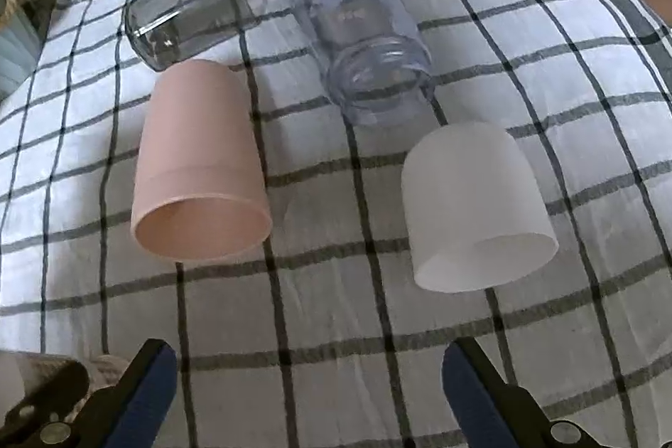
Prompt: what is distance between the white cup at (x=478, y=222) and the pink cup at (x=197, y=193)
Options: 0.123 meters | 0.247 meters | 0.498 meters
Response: 0.123 meters

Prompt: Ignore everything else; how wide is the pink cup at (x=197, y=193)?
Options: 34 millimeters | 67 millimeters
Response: 67 millimeters

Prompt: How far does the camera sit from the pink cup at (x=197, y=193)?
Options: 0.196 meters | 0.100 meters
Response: 0.196 meters

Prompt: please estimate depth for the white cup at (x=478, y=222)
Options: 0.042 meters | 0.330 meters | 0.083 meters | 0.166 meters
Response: 0.166 meters

